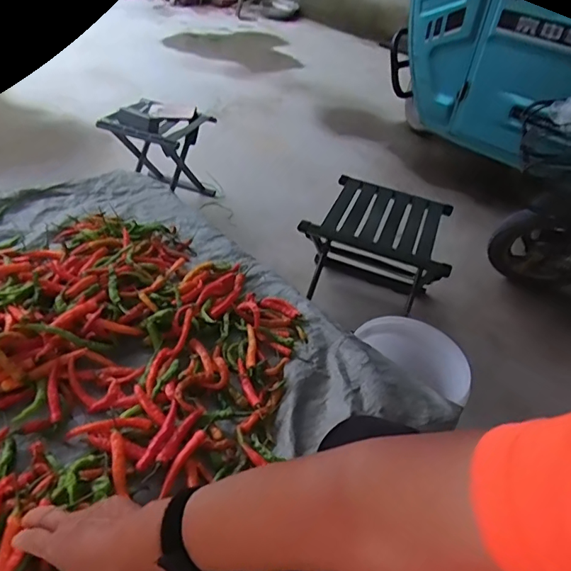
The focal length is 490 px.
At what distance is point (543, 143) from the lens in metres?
1.485

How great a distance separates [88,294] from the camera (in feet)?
2.617

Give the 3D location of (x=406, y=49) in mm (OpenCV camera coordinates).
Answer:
(482, -935, 1950)

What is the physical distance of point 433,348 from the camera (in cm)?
109.1

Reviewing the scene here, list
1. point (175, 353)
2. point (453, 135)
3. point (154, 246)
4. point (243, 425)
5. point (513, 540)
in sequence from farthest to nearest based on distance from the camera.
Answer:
point (453, 135)
point (154, 246)
point (175, 353)
point (243, 425)
point (513, 540)

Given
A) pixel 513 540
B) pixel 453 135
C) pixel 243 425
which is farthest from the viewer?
pixel 453 135

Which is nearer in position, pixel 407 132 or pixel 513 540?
pixel 513 540

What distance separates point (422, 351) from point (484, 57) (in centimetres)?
108.5

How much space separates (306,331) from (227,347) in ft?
0.552

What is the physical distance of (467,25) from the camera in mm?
1570

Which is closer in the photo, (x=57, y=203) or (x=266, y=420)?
(x=266, y=420)

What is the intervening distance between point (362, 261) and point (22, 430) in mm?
1138

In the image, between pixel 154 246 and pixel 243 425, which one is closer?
pixel 243 425

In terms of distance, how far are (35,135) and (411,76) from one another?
1.604 meters

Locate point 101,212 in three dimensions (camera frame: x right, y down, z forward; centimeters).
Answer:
(-39.6, -15.6, 105.8)

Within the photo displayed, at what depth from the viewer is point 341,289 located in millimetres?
1592

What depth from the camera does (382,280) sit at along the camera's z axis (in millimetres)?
1588

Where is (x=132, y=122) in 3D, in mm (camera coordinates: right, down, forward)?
(-479, -512, 1540)

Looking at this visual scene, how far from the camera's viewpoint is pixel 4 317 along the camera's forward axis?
2.325 feet

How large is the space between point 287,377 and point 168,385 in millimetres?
190

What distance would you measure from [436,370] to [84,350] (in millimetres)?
736

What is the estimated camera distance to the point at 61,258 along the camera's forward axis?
0.889 metres

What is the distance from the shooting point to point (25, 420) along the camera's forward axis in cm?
63.7
